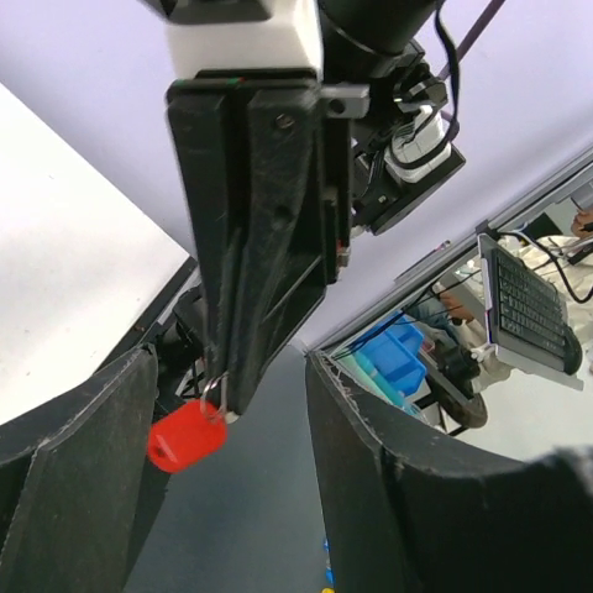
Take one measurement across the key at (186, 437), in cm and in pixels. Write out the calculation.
Actual size ≈ 2.2 cm
Edge pixels: (170, 412), (200, 458)
Size in the image = √((200 - 170)² + (458 - 412)²) = 55 px
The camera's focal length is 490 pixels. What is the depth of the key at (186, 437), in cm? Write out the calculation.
Distance = focal length · actual size / size in the image = 490 · 2.2 / 55 = 19.6 cm
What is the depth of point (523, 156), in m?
0.722
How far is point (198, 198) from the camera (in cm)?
19.2
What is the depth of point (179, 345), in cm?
67.0
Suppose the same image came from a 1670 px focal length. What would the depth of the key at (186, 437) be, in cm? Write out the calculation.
Distance = focal length · actual size / size in the image = 1670 · 2.2 / 55 = 66.8 cm
